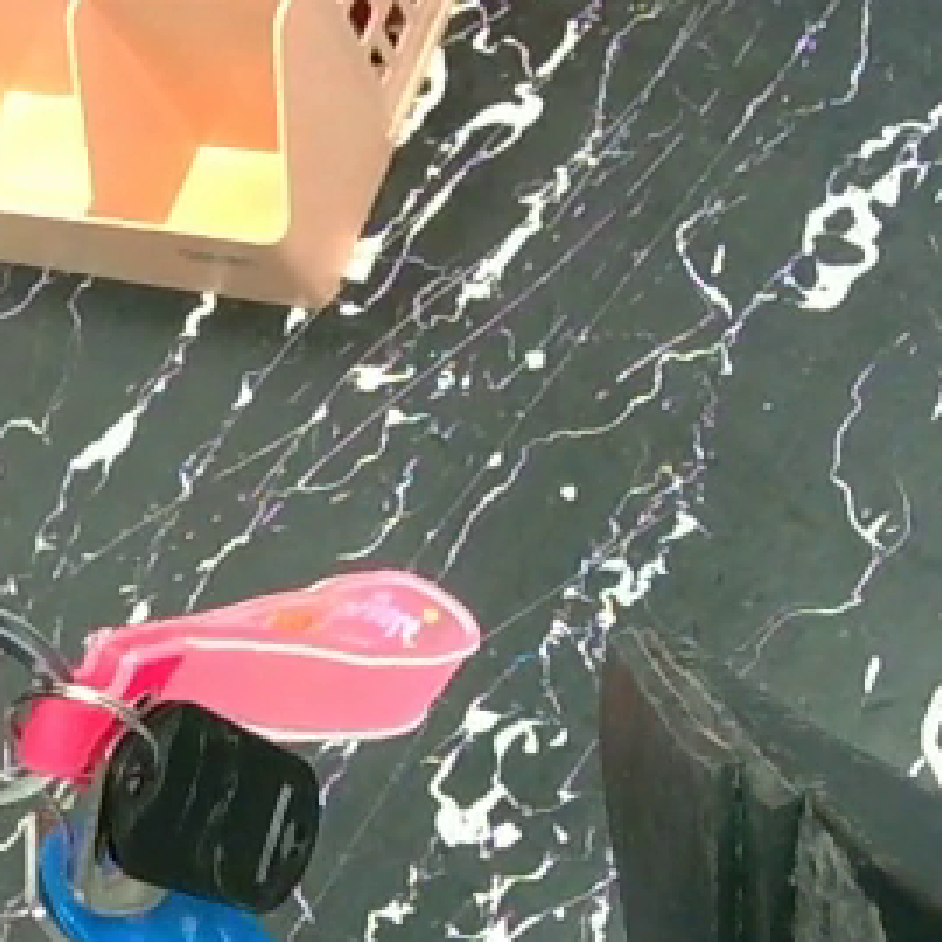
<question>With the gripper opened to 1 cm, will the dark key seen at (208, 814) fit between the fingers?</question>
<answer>no</answer>
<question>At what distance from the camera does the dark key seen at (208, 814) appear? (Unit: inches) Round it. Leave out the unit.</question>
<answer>7</answer>
